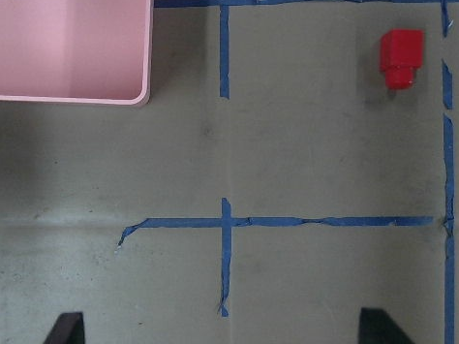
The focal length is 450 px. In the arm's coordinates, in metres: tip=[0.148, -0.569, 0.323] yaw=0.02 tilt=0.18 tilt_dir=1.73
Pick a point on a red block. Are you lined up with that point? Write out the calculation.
Red block: pixel (402, 44)
Spot straight below the gripper: (206, 230)
Offset right in the image ≈ 0.200 m
Offset up in the image ≈ 0.186 m
Image right, in the arm's axes = (cos(yaw), sin(yaw)) = (cos(0.02), sin(0.02)) = (1.000, 0.020)
Image up, in the arm's axes = (-sin(yaw), cos(yaw)) = (-0.020, 1.000)
Move = offset right · image right + offset up · image up = 0.200 · (1.000, 0.020) + 0.186 · (-0.020, 1.000) = (0.196, 0.190) m
Target = tip + move = (0.148, -0.569) + (0.196, 0.190) = (0.344, -0.379) m
Distance to move = √(0.196² + 0.190²) = 0.273 m
Lined up (within 0.02 m)? 0.273 ≥ 0.02, so no
